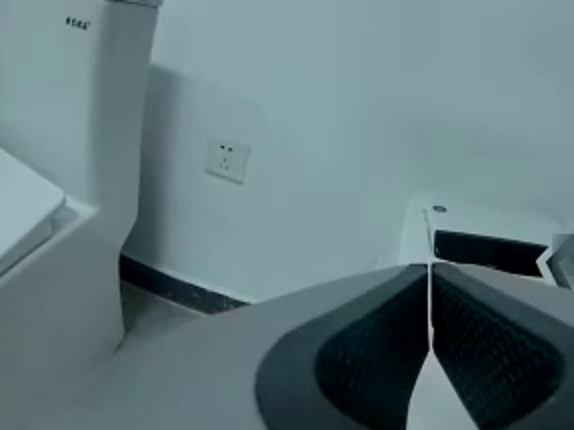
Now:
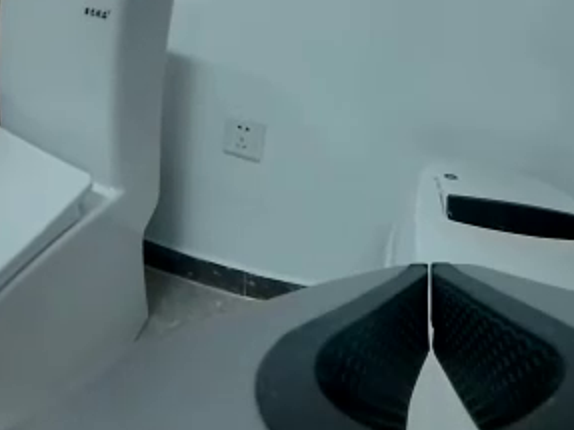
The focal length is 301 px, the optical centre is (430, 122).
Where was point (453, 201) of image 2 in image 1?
[440, 236]
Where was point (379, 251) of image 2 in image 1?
hidden
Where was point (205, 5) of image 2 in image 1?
[192, 18]
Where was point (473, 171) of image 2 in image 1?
[461, 200]
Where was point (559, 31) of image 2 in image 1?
[556, 56]
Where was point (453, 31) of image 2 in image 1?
[446, 54]
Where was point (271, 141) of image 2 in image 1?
[254, 162]
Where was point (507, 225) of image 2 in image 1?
[497, 262]
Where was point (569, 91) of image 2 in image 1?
[565, 118]
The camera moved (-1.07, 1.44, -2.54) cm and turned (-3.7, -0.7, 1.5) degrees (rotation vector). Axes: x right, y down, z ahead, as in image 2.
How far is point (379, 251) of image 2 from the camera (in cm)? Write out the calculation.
In image 1: hidden, so can't triangulate
Depth ≈ 67.7 cm
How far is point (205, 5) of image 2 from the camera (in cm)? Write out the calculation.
In image 1: (192, 18)
Lens distortion: too large to triangulate
Depth ≈ 47.4 cm
